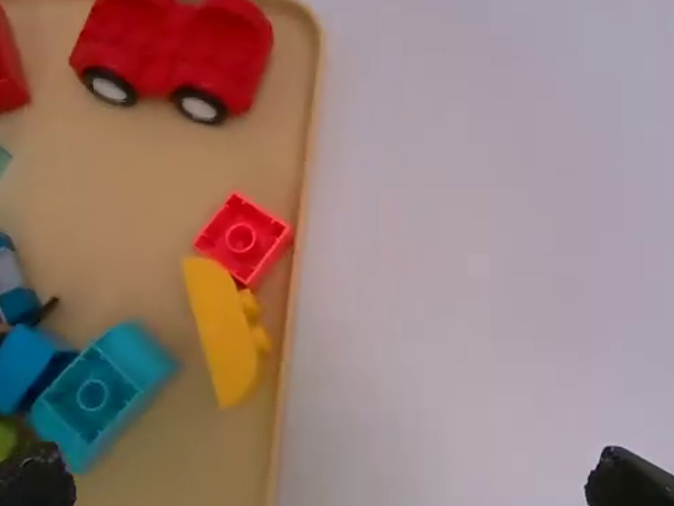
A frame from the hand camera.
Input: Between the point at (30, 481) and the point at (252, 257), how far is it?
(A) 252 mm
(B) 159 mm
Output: B
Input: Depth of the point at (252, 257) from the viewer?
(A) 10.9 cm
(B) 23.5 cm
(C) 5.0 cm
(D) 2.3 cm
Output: B
